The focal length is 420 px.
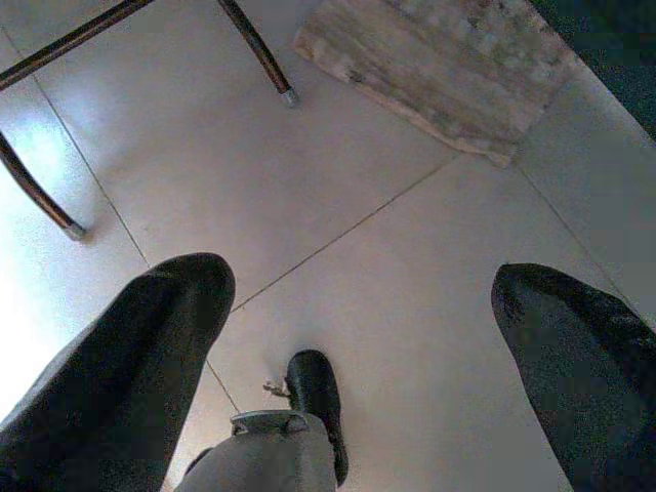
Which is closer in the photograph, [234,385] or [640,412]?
[640,412]

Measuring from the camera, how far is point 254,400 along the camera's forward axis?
24.50 inches

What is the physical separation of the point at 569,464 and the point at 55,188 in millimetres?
777

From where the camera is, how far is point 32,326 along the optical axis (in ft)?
2.113

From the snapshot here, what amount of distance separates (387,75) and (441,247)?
30.1cm

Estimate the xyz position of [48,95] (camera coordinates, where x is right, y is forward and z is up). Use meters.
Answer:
(-0.468, 0.690, 0.243)

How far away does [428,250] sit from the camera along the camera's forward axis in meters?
0.657

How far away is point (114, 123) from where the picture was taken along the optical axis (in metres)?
0.682

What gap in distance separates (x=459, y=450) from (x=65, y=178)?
74.9 centimetres

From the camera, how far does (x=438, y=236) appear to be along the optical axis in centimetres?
66.2

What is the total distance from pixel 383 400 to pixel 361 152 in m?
0.389

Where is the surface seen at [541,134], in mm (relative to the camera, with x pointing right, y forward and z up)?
(355, 688, 177)

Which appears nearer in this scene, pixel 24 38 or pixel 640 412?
pixel 640 412

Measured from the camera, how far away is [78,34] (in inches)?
21.85

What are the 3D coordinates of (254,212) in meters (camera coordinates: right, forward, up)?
(-0.118, 0.661, 0.045)

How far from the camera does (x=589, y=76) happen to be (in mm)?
695

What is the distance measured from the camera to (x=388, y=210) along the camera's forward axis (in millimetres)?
665

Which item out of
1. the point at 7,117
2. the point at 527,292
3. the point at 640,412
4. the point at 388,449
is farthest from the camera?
the point at 7,117

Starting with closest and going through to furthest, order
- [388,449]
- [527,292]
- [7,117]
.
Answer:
[527,292] < [388,449] < [7,117]

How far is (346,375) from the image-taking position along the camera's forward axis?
0.628m

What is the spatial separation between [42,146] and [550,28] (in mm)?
869

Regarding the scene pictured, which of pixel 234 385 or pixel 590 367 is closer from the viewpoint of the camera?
pixel 590 367

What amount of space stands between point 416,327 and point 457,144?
0.999 feet
